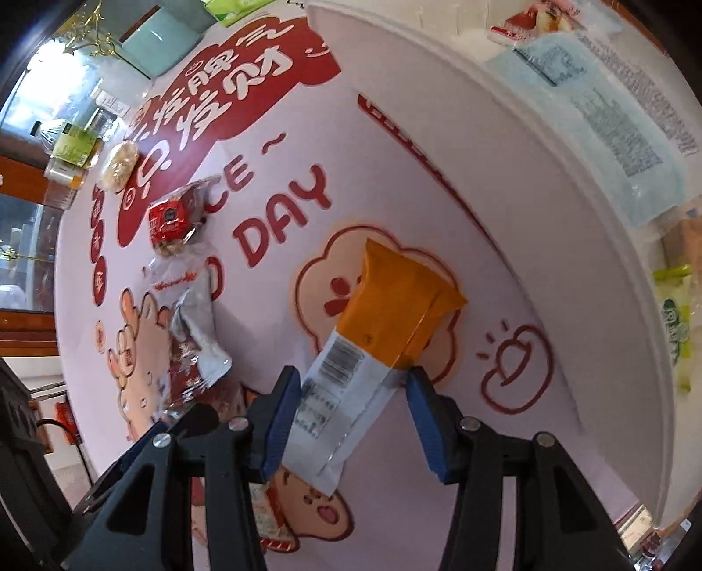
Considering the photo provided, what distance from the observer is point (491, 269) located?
120mm

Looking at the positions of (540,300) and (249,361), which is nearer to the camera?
(540,300)

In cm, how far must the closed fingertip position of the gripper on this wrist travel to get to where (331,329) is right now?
2.7

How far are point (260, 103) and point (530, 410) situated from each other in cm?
28.0

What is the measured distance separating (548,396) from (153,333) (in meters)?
0.276

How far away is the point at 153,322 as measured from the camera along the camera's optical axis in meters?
0.176

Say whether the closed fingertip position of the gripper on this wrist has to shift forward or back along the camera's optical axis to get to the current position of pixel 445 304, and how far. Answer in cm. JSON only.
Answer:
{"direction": "back", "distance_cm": 1.8}

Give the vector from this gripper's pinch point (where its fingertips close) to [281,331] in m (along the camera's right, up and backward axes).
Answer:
(-0.040, 0.020, -0.016)

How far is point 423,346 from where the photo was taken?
4.51 inches

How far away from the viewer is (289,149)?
15.3 centimetres

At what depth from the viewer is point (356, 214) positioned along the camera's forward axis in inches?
5.45

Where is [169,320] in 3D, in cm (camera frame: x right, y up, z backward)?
(-11.4, -1.2, -14.0)

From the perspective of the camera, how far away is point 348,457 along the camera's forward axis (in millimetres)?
131

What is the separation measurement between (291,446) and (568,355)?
153 mm

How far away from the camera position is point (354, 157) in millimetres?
141

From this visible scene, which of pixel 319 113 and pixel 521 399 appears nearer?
pixel 521 399

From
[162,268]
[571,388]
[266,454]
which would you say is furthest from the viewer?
[162,268]

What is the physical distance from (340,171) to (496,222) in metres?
0.090

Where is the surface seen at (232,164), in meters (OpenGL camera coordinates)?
(-0.088, 0.101, -0.165)

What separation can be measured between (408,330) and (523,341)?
0.204ft

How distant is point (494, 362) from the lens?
0.116 meters

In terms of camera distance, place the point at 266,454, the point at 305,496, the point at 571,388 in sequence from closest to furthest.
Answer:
the point at 266,454, the point at 571,388, the point at 305,496

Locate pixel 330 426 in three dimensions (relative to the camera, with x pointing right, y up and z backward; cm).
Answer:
(-1.0, -5.8, -11.7)

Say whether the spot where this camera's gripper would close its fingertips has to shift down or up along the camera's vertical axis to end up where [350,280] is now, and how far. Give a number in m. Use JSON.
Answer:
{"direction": "up", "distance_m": 0.047}

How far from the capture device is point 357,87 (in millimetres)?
143

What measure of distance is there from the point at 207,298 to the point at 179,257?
0.044m
